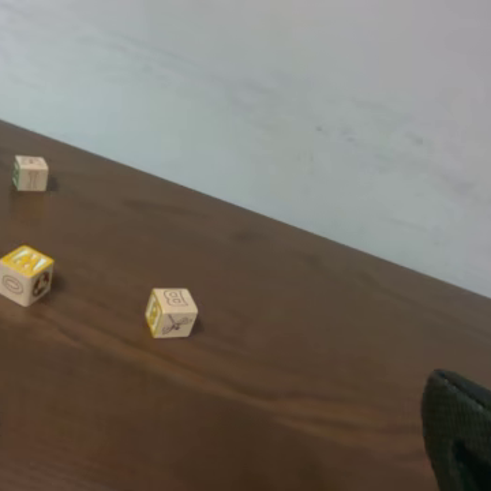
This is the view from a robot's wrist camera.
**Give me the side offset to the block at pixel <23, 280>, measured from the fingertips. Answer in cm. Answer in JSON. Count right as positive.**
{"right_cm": -13.3}

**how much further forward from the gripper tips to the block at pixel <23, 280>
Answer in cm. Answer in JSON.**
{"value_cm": 21.6}

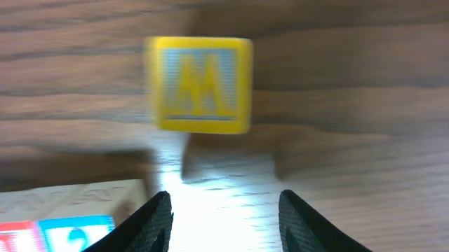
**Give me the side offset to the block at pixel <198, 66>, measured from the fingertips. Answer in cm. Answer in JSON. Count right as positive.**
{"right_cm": -0.7}

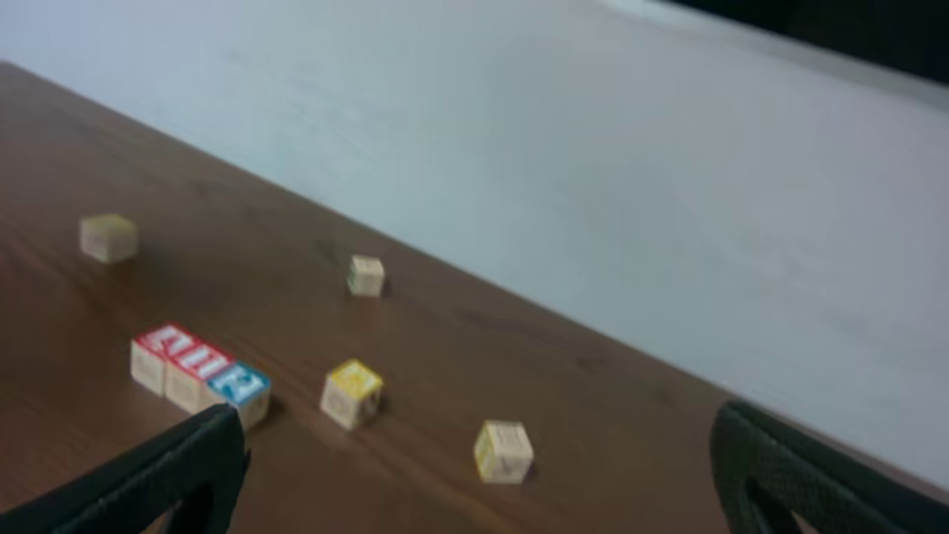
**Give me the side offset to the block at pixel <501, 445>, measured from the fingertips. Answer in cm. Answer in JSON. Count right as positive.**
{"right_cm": 2.1}

